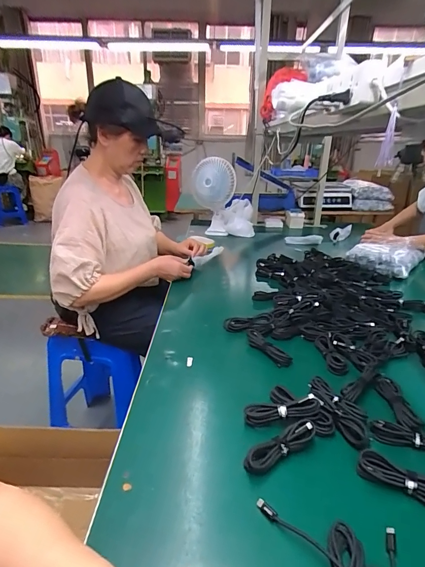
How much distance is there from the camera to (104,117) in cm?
100.9

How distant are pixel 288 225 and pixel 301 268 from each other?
81.1 centimetres

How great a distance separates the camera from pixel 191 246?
3.859 ft

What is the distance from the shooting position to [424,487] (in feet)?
1.346

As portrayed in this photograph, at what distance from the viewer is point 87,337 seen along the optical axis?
1131mm

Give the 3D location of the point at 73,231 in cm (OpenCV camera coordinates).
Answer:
(-36.4, -13.5, 89.3)

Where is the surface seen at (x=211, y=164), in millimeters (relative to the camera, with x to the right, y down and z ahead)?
(-5, -506, 1459)

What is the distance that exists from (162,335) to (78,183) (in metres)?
0.501

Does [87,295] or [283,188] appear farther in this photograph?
[283,188]

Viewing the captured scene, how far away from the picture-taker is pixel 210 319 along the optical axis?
868mm

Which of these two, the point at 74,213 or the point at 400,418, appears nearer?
the point at 400,418

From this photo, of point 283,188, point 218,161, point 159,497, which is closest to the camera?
point 159,497

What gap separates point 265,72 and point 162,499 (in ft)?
5.198

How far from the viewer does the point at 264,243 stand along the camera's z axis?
154.3 centimetres

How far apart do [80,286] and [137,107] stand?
20.19 inches

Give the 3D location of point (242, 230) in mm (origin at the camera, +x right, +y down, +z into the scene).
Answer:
(142, -251, 1602)

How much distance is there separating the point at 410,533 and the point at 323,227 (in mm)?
1527

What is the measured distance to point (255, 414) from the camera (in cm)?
51.4

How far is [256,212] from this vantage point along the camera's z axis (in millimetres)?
1897

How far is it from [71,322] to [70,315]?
0.079ft

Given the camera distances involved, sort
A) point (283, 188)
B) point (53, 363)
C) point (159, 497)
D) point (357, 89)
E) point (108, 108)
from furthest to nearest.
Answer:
point (283, 188), point (53, 363), point (108, 108), point (357, 89), point (159, 497)

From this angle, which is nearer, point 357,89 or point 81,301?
point 357,89

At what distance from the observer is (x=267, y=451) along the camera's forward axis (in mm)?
452
